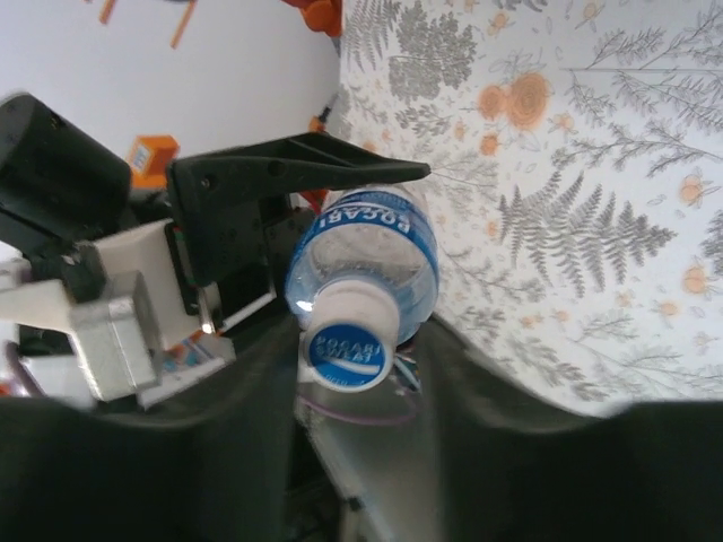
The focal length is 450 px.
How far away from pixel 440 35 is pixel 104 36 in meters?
0.425

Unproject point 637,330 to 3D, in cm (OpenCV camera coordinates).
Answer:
(20.3, 4.5, 32.6)

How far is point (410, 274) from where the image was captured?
16.7cm

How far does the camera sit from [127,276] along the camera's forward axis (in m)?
0.187

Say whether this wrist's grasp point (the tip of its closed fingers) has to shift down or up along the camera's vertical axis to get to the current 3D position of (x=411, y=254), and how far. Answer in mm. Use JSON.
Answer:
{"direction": "up", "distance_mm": 25}

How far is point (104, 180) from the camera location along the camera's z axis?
0.242 m

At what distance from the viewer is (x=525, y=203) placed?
39.9 cm

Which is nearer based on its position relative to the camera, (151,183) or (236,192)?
(236,192)

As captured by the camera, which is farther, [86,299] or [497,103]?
[497,103]

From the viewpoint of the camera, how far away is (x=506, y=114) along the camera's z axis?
15.79 inches

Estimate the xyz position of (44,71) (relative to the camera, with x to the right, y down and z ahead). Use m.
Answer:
(-0.395, -0.245, 0.545)

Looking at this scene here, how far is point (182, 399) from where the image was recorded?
7.9 cm

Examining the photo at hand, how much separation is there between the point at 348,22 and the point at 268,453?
2.101 ft

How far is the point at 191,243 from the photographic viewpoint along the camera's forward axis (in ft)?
0.676

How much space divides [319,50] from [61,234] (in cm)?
57.7

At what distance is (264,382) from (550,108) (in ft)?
1.132

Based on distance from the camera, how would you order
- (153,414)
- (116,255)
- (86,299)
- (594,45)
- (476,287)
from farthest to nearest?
1. (476,287)
2. (594,45)
3. (116,255)
4. (86,299)
5. (153,414)

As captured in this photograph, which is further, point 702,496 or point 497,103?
point 497,103

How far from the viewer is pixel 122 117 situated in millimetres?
606

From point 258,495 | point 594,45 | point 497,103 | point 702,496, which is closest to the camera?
point 702,496

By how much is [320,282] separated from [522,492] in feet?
0.379

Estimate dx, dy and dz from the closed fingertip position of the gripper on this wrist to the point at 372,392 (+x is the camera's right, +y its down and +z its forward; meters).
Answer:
(0.016, 0.186, 0.592)

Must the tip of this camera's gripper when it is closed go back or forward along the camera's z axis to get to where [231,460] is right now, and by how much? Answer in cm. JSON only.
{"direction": "back", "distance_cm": 6.5}

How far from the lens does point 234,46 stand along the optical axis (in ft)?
2.101

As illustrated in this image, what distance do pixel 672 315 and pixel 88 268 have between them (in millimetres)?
346

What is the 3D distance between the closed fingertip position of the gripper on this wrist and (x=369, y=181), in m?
0.098

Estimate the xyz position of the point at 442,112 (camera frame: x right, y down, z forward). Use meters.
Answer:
(0.084, -0.169, 0.476)
